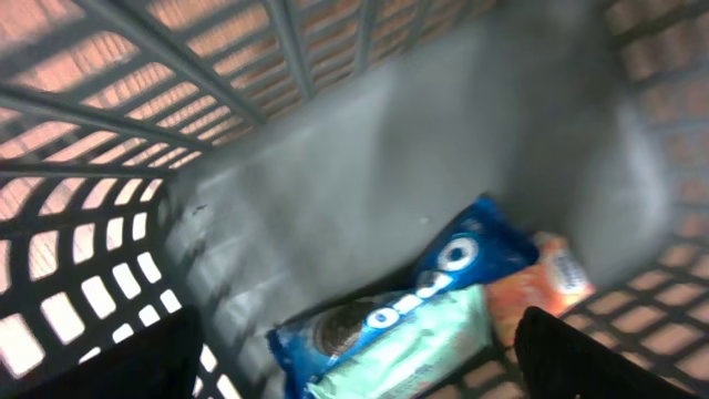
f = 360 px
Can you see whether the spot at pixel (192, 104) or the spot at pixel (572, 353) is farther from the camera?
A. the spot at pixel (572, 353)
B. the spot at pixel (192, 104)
B
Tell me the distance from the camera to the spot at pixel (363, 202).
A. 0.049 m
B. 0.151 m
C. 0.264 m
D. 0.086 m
C
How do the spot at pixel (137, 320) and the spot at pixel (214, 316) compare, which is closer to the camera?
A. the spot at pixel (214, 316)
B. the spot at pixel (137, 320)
B
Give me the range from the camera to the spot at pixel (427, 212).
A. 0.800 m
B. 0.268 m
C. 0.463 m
B
